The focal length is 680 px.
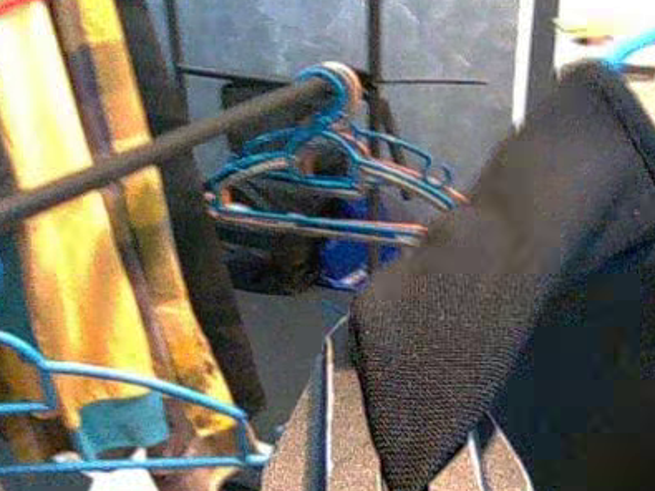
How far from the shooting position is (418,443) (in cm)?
7.6

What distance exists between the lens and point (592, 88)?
0.395 ft

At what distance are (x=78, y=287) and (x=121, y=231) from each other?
0.053 metres

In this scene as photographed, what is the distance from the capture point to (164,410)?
1.749 ft

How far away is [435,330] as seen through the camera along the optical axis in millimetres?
86

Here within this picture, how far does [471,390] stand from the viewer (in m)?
0.079

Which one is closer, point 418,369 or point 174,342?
point 418,369

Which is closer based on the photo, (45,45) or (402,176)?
(45,45)

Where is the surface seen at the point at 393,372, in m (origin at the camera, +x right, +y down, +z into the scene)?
(0.008, 0.016, 0.082)

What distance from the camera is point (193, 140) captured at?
0.521 meters

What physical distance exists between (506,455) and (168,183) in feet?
1.616

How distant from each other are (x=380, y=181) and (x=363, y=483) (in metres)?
0.653

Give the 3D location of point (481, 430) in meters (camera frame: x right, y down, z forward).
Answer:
(0.019, 0.022, 0.081)

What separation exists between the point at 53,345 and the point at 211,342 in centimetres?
15.9

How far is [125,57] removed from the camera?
48.0cm

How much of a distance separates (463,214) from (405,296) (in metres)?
0.023

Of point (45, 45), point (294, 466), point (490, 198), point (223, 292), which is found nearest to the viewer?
point (294, 466)

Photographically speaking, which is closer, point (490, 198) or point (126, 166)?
point (490, 198)

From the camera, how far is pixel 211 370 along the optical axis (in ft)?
1.873

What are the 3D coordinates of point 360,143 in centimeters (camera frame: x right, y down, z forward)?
(3.5, -10.9, 72.0)

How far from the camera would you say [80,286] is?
461mm

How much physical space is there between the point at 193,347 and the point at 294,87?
10.36 inches

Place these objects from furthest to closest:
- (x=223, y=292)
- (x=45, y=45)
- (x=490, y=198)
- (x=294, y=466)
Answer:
(x=223, y=292) → (x=45, y=45) → (x=490, y=198) → (x=294, y=466)
